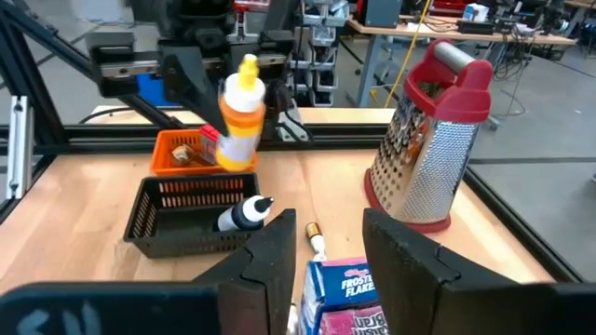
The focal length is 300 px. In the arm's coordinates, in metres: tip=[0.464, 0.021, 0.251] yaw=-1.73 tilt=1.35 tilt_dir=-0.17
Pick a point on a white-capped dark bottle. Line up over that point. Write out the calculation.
White-capped dark bottle: at (244, 214)
Where the gripper would land: below the picture
Error right in the picture ≈ -0.062 m
Error up in the picture ≈ 0.174 m
Picture right, in the arm's axes = (cos(yaw), sin(yaw)) = (cos(-1.73), sin(-1.73)) = (-0.159, -0.987)
Picture up, in the arm's axes = (-sin(yaw), cos(yaw)) = (0.987, -0.159)
Move = error right * picture right + error up * picture up = -0.062 * (-0.159, -0.987) + 0.174 * (0.987, -0.159) = (0.182, 0.034) m
Goal = tip + move = (0.464, 0.021) + (0.182, 0.034) = (0.646, 0.055) m
Distance to move = sqrt(0.182^2 + 0.034^2) = 0.185 m
Lined up already (within 0.02 m)? 0.185 >= 0.02, so no
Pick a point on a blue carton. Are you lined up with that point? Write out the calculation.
Blue carton: at (337, 278)
Where the gripper would land: below the picture
Error right in the picture ≈ 0.027 m
Error up in the picture ≈ 0.065 m
Picture right, in the arm's axes = (cos(yaw), sin(yaw)) = (cos(-1.73), sin(-1.73)) = (-0.159, -0.987)
Picture up, in the arm's axes = (-sin(yaw), cos(yaw)) = (0.987, -0.159)
Move = error right * picture right + error up * picture up = 0.027 * (-0.159, -0.987) + 0.065 * (0.987, -0.159) = (0.060, -0.037) m
Goal = tip + move = (0.464, 0.021) + (0.060, -0.037) = (0.524, -0.016) m
Distance to move = sqrt(0.060^2 + (-0.037)^2) = 0.070 m
Lined up (within 0.02 m)? 0.070 >= 0.02, so no
